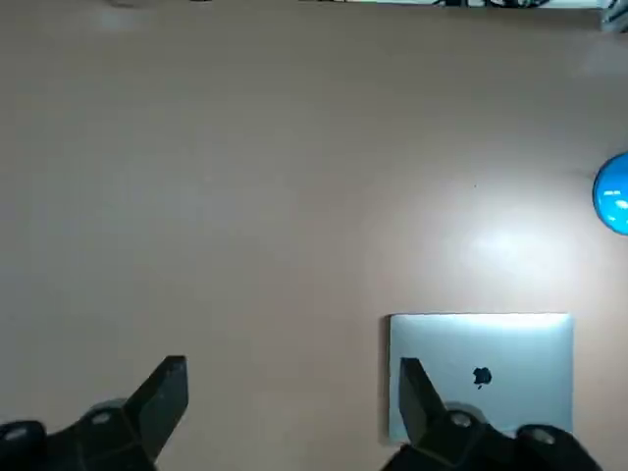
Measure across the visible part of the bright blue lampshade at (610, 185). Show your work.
Physical span ≈ 11.0 cm
Edges: (610, 160), (610, 227)
Span in pixels = 227 - 160 = 67 px
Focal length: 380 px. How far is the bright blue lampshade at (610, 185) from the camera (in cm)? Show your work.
Distance from the camera = focal length * physical span / span in pixels = 380 * 11.0 / 67 = 62.4 cm
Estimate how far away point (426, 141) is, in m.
0.628
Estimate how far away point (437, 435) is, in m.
0.092
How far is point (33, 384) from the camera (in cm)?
62.9
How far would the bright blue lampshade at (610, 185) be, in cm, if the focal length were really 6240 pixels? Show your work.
Distance from the camera = focal length * physical span / span in pixels = 6240 * 11.0 / 67 = 1024.5 cm
